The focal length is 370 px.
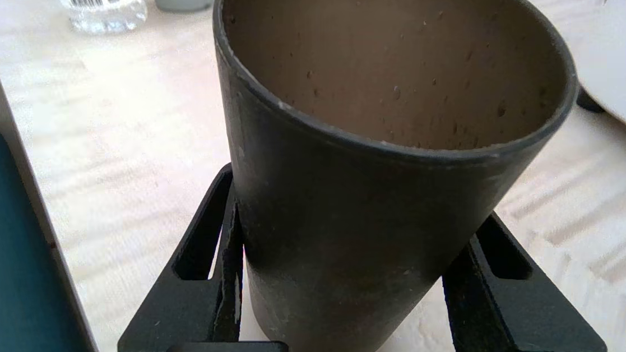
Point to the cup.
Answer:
[380,175]

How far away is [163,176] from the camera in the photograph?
0.657ft

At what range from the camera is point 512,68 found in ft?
0.308

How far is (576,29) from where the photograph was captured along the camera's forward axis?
1.359ft

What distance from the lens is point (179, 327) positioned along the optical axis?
77 millimetres

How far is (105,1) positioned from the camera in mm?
315

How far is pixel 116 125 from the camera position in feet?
0.767

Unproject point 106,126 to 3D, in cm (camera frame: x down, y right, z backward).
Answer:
(-3.1, -13.3, -23.2)

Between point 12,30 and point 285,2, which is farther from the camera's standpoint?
point 12,30

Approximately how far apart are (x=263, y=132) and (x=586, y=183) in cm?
22.4

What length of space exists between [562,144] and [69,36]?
1.344 feet

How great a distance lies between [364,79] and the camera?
12.9cm

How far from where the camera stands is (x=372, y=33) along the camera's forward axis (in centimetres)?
12.0

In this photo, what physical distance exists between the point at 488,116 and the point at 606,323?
0.384 ft

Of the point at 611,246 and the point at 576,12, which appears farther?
the point at 576,12

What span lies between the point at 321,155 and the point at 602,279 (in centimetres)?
17.5

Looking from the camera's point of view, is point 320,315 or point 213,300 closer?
point 213,300

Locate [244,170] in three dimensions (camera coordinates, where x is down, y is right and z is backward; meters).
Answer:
(-0.001, -0.016, -0.082)
